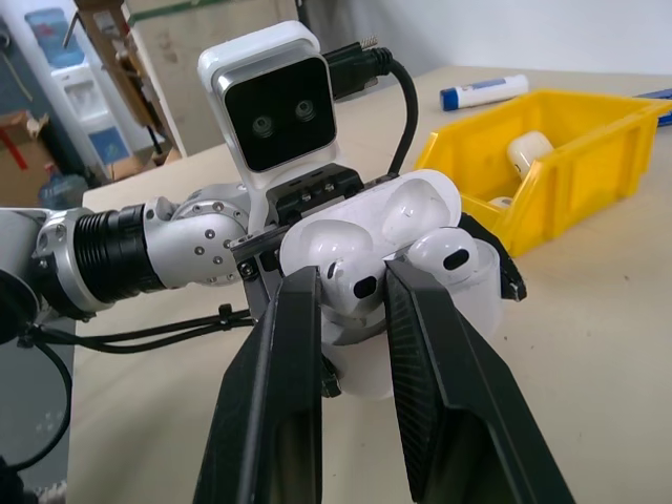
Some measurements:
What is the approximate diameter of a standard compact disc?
A standard compact disc is approximately 12 centimetres in diameter.
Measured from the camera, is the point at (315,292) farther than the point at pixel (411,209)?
no
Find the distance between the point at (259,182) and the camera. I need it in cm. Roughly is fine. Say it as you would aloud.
eighteen centimetres
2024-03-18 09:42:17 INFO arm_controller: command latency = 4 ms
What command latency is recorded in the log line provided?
The recorded command latency is 4 ms.
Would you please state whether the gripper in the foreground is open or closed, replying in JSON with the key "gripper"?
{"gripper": "closed"}
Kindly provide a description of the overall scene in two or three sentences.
Two dark gripper fingers reach over a pale tabletop toward an open white earbud case, which is held by a second robotic arm with a camera mounted on it. A yellow plastic bin containing a white item stands to the right, with a marker behind it. Cardboard boxes and a water dispenser are visible in the background on the left.
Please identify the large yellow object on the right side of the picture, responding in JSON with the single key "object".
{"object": "plastic bin"}
